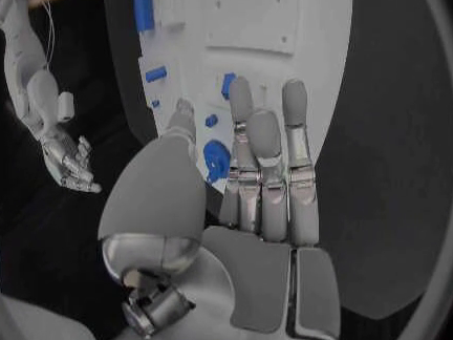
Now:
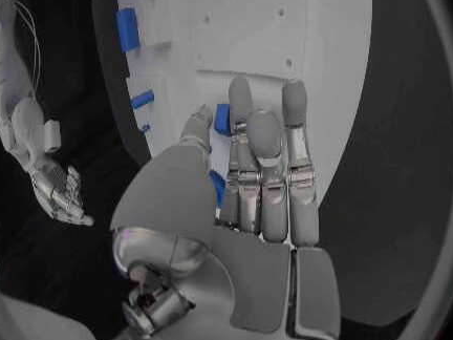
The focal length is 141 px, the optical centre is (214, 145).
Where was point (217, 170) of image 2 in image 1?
[221, 140]
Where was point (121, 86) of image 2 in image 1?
[131, 67]
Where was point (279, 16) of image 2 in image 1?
[276, 2]
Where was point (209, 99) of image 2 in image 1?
[217, 71]
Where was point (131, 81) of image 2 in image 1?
[145, 59]
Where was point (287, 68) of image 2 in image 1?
[283, 44]
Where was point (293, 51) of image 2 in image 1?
[287, 30]
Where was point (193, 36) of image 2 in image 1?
[205, 17]
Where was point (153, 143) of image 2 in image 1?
[161, 119]
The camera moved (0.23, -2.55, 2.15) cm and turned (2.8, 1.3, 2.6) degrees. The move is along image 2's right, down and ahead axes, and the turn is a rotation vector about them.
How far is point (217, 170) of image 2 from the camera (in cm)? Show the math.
In image 1: (221, 140)
Lens distortion: too large to triangulate
Estimated depth: about 21.0 cm
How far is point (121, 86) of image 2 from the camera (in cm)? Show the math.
In image 1: (131, 67)
Lens distortion: too large to triangulate
Estimated depth: about 35.0 cm
